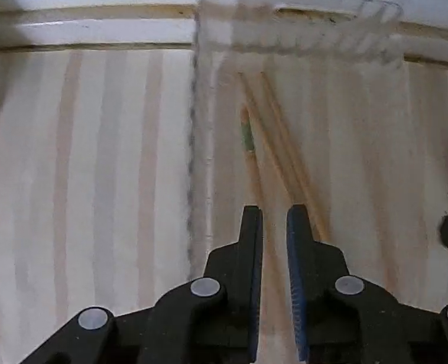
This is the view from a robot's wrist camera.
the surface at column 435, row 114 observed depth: 29.8cm
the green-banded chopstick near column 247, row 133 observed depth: 29.3cm
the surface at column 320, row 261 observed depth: 9.2cm
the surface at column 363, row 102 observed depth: 29.8cm
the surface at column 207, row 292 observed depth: 8.1cm
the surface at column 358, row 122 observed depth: 29.6cm
